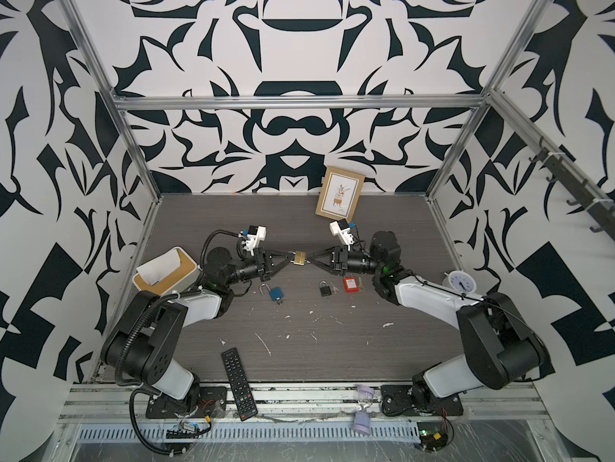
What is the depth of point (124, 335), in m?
0.465
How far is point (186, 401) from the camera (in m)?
0.651
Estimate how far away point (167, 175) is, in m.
1.222
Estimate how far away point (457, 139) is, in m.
1.070
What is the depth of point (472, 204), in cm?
103.7
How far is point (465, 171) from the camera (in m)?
1.073
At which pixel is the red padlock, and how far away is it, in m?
(351, 284), 0.961 m
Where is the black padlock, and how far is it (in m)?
(325, 289), 0.963 m
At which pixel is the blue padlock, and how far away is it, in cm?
(275, 292), 96.1 cm
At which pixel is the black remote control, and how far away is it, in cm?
(245, 403), 74.2 cm
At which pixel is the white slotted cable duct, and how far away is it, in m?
(282, 434), 0.716 m
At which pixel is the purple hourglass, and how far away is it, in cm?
(361, 425), 69.9 cm
